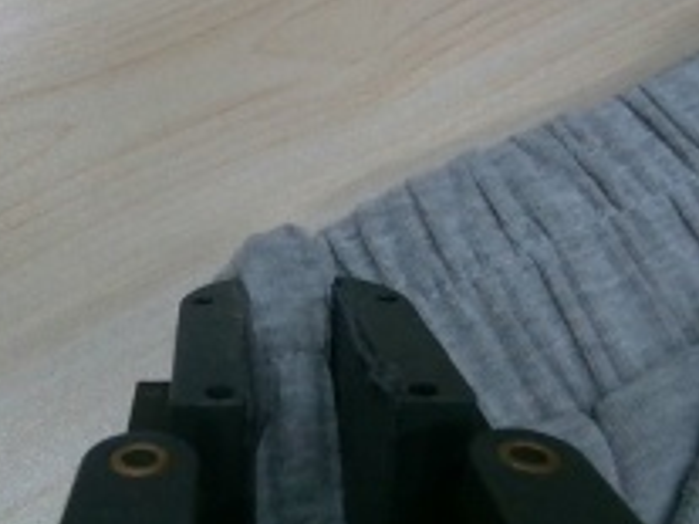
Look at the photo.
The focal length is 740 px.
[INFO] closer: pixel (x=491, y=302) or pixel (x=369, y=461): Pixel (x=369, y=461).
[INFO] distance from camera to pixel (x=157, y=316): 11.9 cm.
[INFO] pixel (x=25, y=336) distance from lens: 11.4 cm.
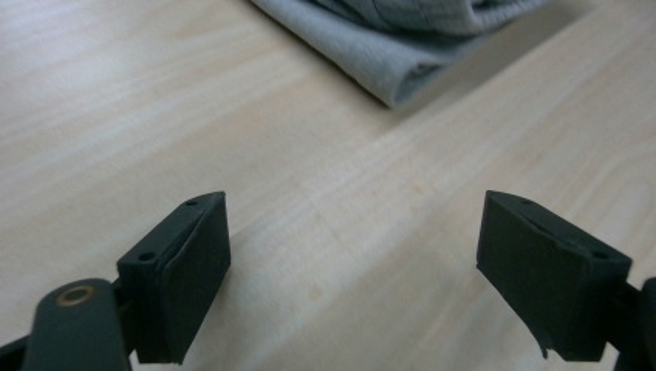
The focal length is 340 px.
[INFO] closer: pixel (x=116, y=152) or pixel (x=158, y=289): Pixel (x=158, y=289).
[INFO] distance from camera to pixel (x=39, y=132): 12.9 cm.
[INFO] pixel (x=75, y=62) distance from lens: 14.5 cm.
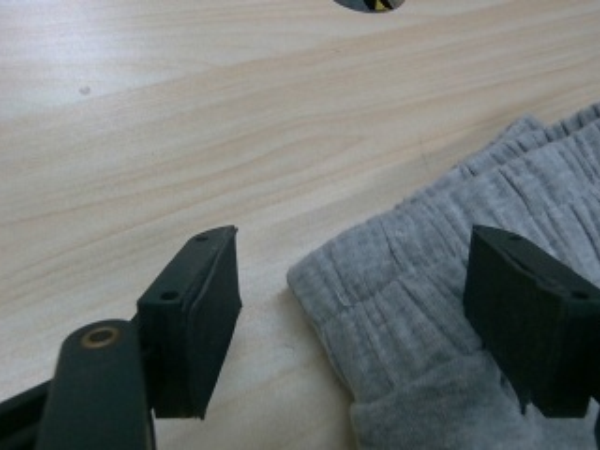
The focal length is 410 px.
[INFO] closer: pixel (x=355, y=379) or pixel (x=21, y=239): Pixel (x=355, y=379).
[INFO] distance from camera to pixel (x=27, y=115): 15.0 cm.
[INFO] pixel (x=368, y=409) distance from lens: 9.6 cm.
